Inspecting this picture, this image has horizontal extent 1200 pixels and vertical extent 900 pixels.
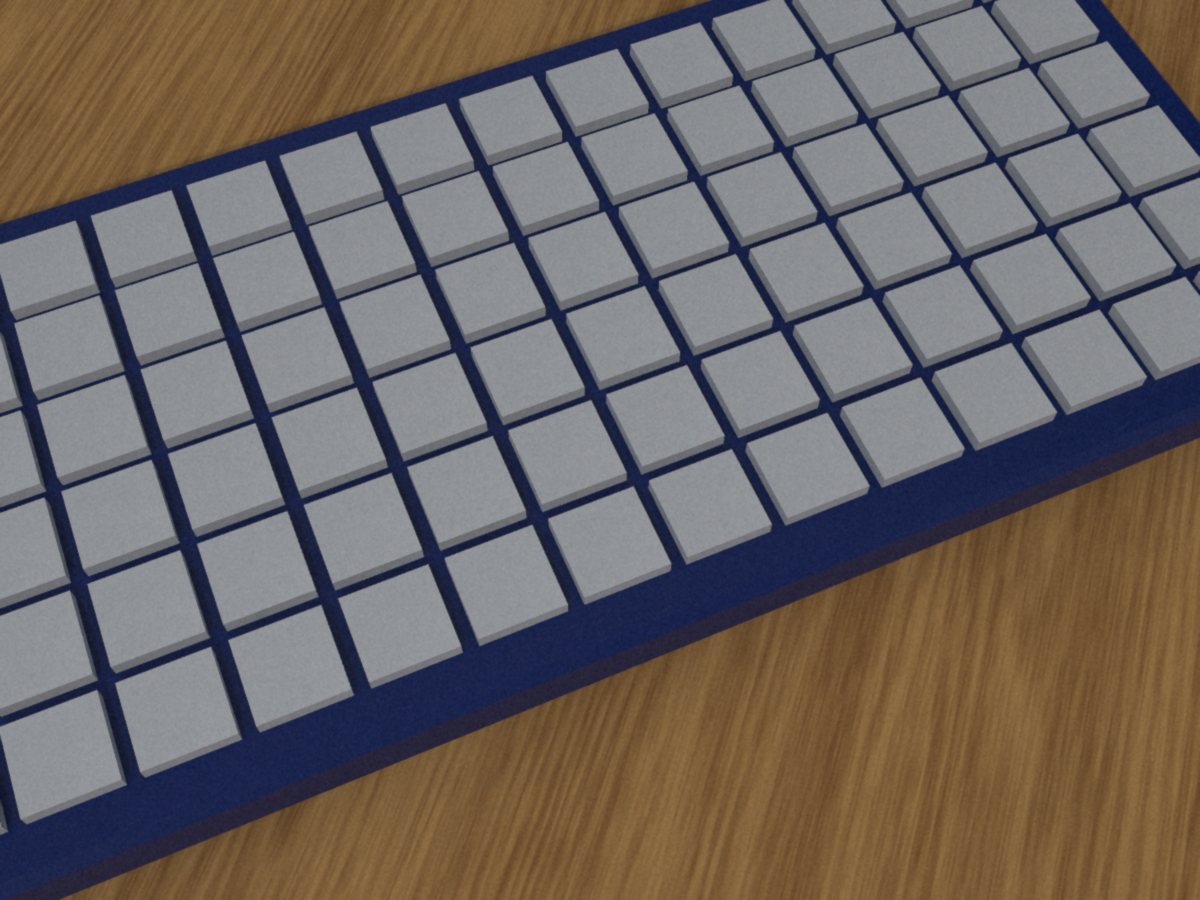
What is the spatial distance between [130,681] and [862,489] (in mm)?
127

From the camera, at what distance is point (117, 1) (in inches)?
13.18

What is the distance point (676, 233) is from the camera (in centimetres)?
28.3

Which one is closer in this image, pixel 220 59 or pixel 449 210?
pixel 449 210

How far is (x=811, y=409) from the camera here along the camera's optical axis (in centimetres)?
26.7

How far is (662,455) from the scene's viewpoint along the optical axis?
0.259 metres

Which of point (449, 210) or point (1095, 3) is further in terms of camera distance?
point (1095, 3)

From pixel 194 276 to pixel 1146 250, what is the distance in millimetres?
181

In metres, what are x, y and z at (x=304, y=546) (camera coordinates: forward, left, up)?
(0.254, 0.051, -0.017)

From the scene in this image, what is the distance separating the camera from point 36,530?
9.92 inches

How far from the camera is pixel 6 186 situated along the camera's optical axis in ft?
1.015

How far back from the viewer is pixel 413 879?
0.790 feet

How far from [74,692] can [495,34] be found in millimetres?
172

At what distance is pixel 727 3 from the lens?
31.6cm

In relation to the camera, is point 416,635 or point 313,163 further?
point 313,163

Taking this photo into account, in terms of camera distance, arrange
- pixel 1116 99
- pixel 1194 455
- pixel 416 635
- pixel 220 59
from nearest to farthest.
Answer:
pixel 416 635
pixel 1194 455
pixel 1116 99
pixel 220 59

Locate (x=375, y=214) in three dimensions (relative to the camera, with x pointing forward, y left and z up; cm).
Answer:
(28.5, 4.3, 4.6)

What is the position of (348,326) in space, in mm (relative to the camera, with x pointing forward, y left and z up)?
(275, 47, 23)

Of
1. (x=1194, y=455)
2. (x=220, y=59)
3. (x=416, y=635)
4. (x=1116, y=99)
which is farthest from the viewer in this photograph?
(x=220, y=59)

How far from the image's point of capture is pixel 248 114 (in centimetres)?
31.9

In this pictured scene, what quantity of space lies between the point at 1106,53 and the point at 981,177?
0.146 feet

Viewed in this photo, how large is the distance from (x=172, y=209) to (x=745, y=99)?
0.116 m

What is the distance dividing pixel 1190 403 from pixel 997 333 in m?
0.037
